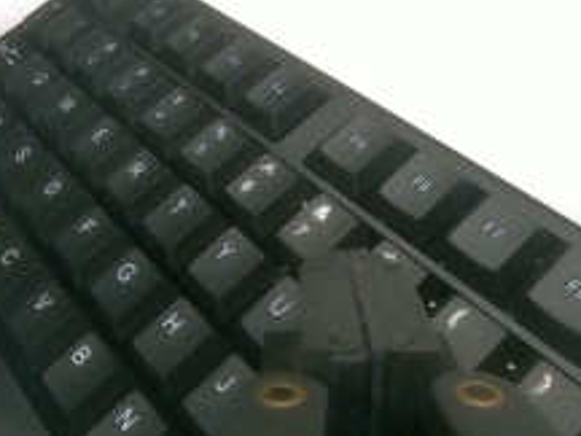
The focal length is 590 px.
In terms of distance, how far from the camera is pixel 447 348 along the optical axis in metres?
0.08

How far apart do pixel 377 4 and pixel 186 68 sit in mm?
72

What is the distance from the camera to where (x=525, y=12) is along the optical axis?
0.592 feet

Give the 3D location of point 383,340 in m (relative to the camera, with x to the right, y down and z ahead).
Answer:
(0.012, 0.015, 0.073)

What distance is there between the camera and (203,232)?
134mm

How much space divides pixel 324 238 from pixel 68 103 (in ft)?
0.30

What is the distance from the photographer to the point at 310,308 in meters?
0.08

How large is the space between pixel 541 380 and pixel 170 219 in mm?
85

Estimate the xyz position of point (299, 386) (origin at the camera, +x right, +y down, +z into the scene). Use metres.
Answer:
(0.001, 0.020, 0.067)

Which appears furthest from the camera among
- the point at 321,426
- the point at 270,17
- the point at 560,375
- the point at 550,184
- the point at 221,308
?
the point at 270,17

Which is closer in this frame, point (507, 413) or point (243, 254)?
point (507, 413)

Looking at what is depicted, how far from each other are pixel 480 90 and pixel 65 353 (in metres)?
0.13

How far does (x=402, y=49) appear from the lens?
183 mm

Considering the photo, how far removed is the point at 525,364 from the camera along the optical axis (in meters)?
0.10

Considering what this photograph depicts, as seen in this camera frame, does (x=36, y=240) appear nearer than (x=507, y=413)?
No

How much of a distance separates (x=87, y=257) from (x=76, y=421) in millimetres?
39

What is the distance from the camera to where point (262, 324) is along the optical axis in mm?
115

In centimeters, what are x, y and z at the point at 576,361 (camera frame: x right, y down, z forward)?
(5.0, 2.5, 10.1)

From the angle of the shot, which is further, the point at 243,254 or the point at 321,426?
the point at 243,254

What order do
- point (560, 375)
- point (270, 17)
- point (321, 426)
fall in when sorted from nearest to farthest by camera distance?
point (321, 426) < point (560, 375) < point (270, 17)

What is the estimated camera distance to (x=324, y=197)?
0.425 ft

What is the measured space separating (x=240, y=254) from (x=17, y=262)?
0.189ft

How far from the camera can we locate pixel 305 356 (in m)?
0.07
